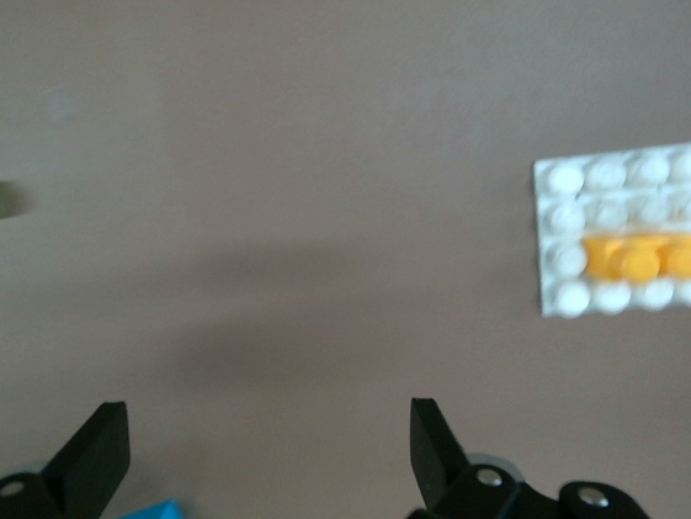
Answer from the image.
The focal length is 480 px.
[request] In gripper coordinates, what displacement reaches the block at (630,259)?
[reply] 0.254 m to the right / 0.023 m up / 0.190 m forward
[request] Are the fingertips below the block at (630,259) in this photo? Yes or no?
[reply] Yes
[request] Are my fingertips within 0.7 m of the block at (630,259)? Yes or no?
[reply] Yes
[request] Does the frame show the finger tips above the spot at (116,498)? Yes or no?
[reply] Yes
